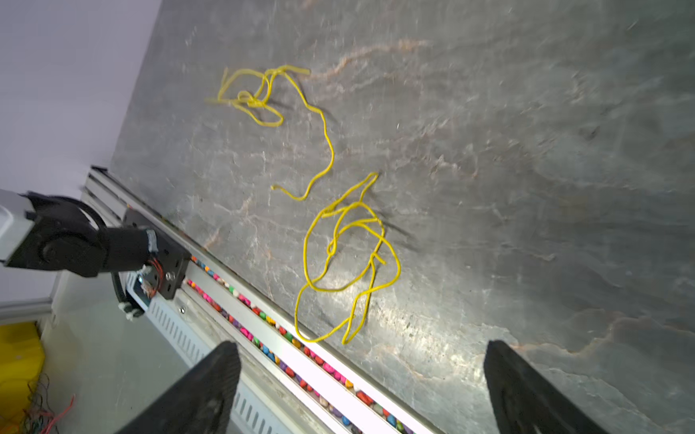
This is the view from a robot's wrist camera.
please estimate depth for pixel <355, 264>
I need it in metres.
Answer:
0.272 metres
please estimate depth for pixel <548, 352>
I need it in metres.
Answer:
0.189 metres
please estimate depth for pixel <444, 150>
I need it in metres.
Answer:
0.237 metres
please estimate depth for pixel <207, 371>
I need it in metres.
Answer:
0.079 metres
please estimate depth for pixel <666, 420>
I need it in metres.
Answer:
0.158 metres
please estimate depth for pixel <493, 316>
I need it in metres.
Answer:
0.208 metres
